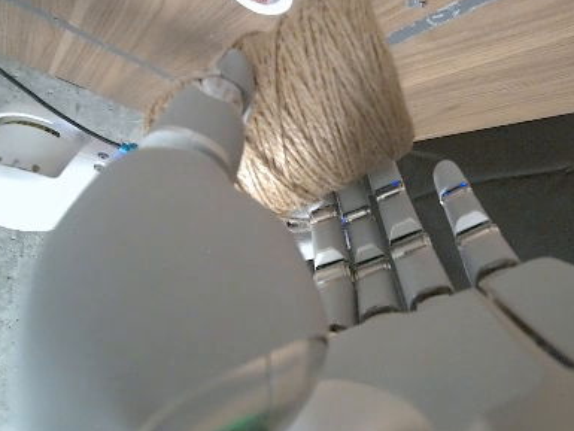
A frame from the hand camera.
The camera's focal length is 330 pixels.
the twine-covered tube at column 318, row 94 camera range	11.7 centimetres
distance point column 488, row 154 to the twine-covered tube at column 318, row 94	51.2 centimetres
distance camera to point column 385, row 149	12.5 centimetres
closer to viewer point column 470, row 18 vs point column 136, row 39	point column 470, row 18
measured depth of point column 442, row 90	45.8 centimetres
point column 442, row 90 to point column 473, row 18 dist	13.3 centimetres
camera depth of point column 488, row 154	51.2 centimetres
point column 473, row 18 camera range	33.1 centimetres
